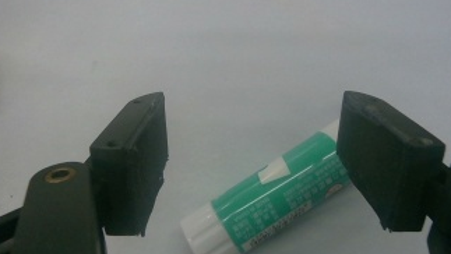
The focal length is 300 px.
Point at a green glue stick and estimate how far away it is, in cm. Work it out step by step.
Location: (278, 194)
Edge pixels: (256, 173), (288, 223)
Apparent size = sqrt((288 - 256)^2 + (223 - 173)^2) = 59 px
Physical size: about 2.4 cm
Distance = focal length * physical size / apparent size = 300 * 2.4 / 59 = 12.2 cm
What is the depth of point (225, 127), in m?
0.163
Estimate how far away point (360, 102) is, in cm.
9.1
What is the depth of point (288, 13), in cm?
19.5
